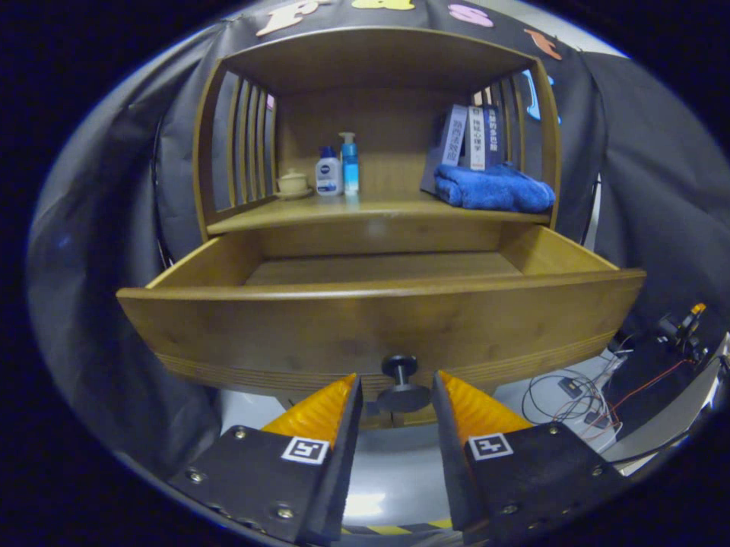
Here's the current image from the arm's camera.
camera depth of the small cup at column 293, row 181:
539 millimeters
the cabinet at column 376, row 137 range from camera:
569 millimeters
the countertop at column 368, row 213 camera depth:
317 millimeters
